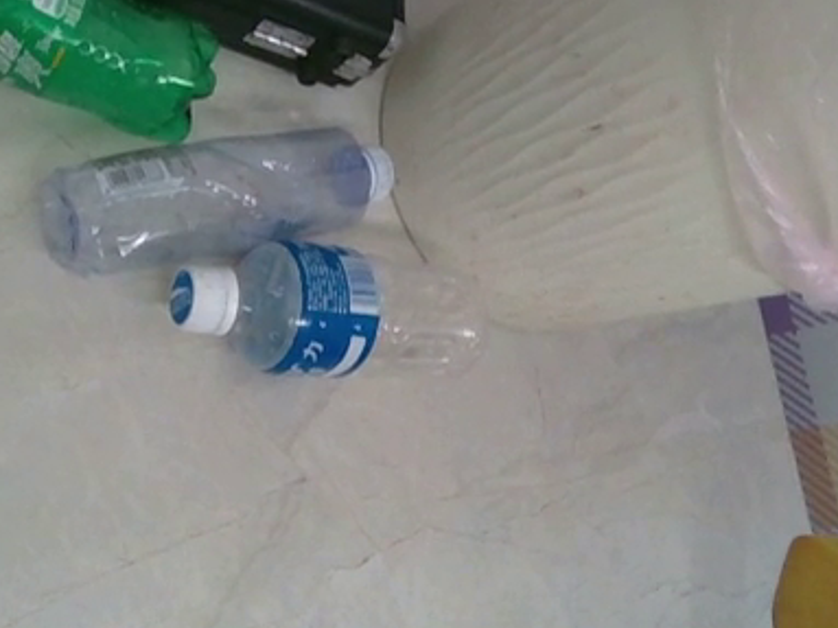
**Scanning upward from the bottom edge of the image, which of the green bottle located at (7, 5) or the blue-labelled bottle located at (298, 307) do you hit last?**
The green bottle

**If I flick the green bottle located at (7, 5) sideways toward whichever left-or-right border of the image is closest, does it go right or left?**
Left

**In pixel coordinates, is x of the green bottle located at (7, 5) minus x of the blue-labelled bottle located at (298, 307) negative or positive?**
Negative

